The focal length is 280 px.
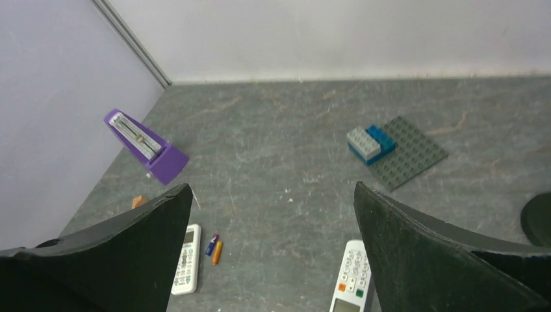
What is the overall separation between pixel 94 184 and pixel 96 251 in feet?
3.050

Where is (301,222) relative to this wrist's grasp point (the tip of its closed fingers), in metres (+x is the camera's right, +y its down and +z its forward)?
(0.054, 0.108, 0.381)

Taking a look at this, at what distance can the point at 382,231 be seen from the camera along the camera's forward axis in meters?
0.110

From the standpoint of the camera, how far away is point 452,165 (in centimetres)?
49.7

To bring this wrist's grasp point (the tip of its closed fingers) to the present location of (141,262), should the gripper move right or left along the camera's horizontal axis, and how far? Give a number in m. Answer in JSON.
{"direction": "left", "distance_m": 0.043}

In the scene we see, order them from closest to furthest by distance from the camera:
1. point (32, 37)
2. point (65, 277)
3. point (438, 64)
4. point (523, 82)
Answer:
point (65, 277) < point (523, 82) < point (438, 64) < point (32, 37)

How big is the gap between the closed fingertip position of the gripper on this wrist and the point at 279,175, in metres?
0.461

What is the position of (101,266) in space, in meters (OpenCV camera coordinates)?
(-0.045, 0.029, 0.073)

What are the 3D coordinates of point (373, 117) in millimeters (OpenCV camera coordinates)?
(218, -85, 617)

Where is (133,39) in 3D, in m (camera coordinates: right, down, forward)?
(-0.455, -0.379, 0.902)

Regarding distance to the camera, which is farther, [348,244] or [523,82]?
[523,82]

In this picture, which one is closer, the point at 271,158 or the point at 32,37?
the point at 271,158

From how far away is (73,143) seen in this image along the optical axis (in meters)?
0.792

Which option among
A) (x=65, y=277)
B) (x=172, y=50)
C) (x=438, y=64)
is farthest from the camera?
(x=172, y=50)

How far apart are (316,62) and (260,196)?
39.1cm

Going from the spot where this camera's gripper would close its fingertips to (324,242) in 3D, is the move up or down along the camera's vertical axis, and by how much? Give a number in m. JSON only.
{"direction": "down", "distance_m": 0.135}

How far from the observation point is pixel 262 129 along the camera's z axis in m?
0.713

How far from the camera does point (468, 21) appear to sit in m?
0.540

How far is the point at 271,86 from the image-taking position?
2.626ft

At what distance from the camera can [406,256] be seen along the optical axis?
3.56 inches

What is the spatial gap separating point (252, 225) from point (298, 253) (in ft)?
0.369

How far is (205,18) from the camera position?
29.65 inches

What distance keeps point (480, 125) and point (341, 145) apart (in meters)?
0.259

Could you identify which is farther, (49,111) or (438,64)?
(49,111)

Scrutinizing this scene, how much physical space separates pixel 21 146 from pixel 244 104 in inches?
22.39

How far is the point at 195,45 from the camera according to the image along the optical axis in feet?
2.768

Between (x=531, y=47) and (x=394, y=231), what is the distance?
676 millimetres
